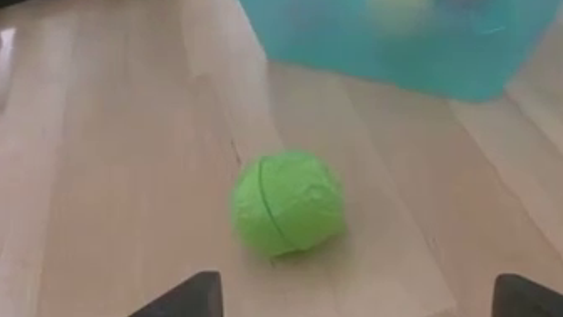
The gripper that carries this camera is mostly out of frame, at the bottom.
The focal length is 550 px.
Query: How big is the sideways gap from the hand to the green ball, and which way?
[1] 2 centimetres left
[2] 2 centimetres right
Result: 1
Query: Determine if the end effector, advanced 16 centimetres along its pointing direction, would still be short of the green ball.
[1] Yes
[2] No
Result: 2
